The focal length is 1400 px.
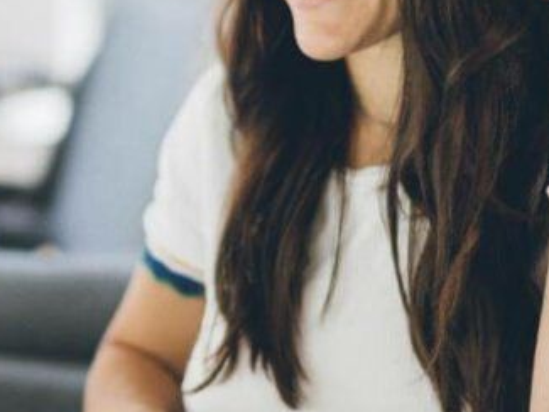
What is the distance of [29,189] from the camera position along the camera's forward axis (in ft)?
13.1

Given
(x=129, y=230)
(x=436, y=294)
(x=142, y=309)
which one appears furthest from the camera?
(x=129, y=230)

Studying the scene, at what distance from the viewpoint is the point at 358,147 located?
48.8 inches

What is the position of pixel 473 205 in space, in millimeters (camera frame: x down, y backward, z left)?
(-1, -1085, -149)

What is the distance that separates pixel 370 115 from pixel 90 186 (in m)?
2.16

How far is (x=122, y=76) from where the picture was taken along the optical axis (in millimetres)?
3334

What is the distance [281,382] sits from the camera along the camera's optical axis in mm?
1130

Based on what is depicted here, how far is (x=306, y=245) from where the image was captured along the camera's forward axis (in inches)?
46.5

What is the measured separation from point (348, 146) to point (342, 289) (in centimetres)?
15

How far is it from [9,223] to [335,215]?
2560 mm

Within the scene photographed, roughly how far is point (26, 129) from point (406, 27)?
3.62 m

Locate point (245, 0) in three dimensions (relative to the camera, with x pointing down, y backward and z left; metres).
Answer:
(-0.19, -1.28, 0.03)

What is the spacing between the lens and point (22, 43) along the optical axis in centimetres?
517

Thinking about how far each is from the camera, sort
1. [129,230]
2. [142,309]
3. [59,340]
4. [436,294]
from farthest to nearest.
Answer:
[129,230]
[59,340]
[142,309]
[436,294]

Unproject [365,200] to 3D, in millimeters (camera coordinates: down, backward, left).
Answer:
(-5, -1183, -75)

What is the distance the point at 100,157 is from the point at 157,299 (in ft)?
6.84

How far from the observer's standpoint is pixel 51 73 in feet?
16.5

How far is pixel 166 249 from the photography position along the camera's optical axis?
1286mm

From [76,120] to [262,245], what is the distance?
220 centimetres

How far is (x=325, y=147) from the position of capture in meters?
1.23

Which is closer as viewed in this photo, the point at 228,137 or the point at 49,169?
the point at 228,137

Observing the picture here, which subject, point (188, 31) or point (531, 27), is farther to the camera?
point (188, 31)

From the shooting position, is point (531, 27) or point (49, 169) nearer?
point (531, 27)
